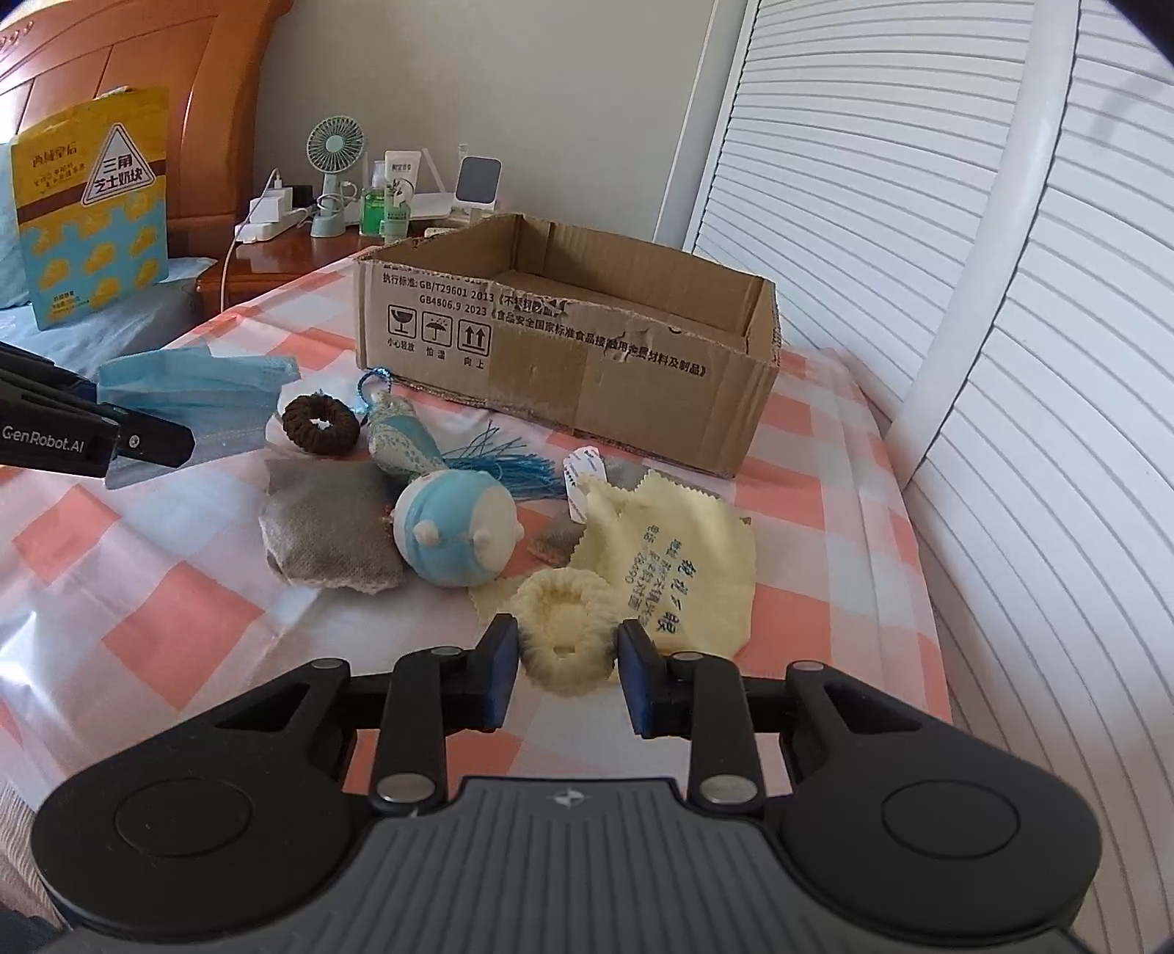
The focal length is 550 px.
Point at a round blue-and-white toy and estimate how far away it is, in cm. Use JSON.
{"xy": [458, 531], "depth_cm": 19.2}
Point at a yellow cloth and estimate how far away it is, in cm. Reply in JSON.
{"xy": [674, 548], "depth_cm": 24.2}
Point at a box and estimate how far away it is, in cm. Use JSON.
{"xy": [642, 346], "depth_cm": 27.5}
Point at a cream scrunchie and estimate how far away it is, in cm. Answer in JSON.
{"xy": [569, 614], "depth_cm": 13.5}
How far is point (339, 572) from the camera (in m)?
0.20
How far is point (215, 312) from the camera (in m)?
0.63
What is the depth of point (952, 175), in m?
0.35
